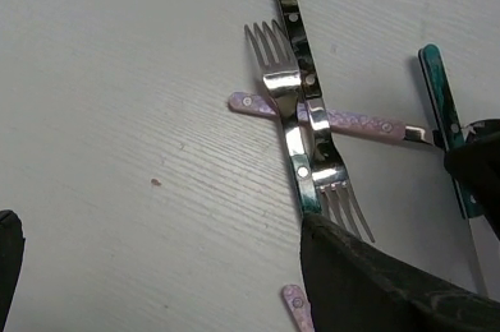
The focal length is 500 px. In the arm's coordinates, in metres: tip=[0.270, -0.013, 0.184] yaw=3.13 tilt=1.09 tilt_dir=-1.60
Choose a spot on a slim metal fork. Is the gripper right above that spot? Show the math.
Slim metal fork: pixel (279, 68)
Where the gripper would land: (161, 251)
Offset right in the image ≈ 0.074 m
Offset up in the image ≈ 0.115 m
Image right, in the arm's axes = (cos(yaw), sin(yaw)) = (cos(3.13), sin(3.13)) = (-1.000, 0.012)
Image up, in the arm's axes = (-sin(yaw), cos(yaw)) = (-0.012, -1.000)
Move = offset right × image right + offset up × image up = 0.074 × (-1.000, 0.012) + 0.115 × (-0.012, -1.000) = (-0.075, -0.114) m
New position = tip + move = (0.270, -0.013) + (-0.075, -0.114) = (0.195, -0.127) m
Distance to move = √((-0.075)² + (-0.114)²) = 0.136 m
Lined up (within 0.02 m)? 0.136 ≥ 0.02, so no
